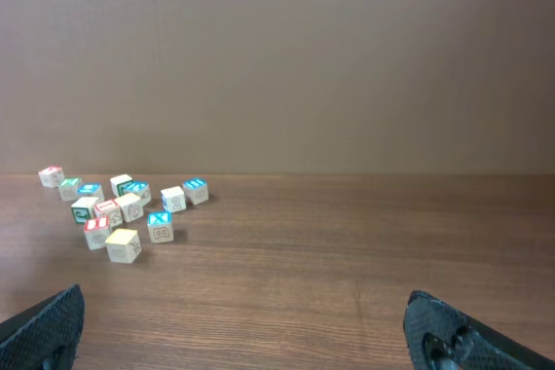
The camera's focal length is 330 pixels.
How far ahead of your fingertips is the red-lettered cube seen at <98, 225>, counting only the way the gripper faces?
304 mm
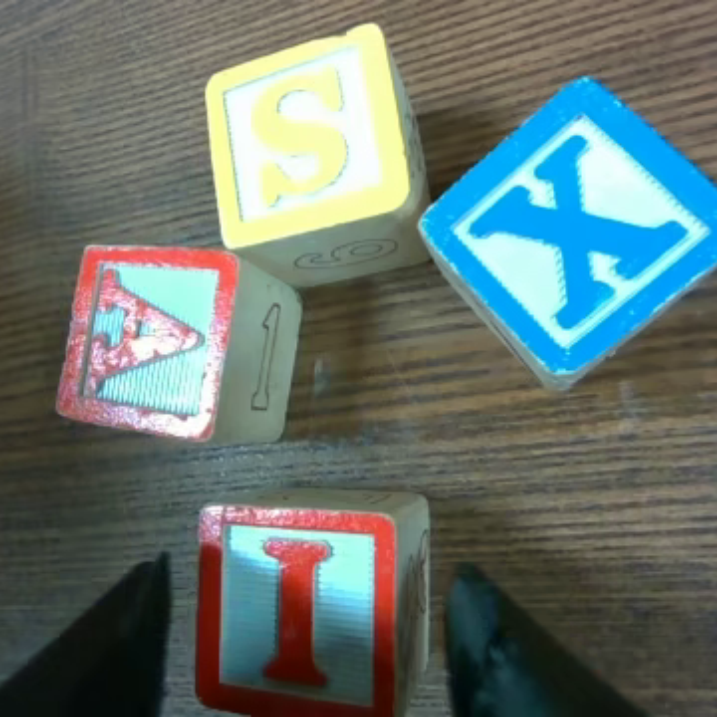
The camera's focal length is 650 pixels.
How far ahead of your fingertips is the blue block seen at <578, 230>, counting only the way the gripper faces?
10 mm
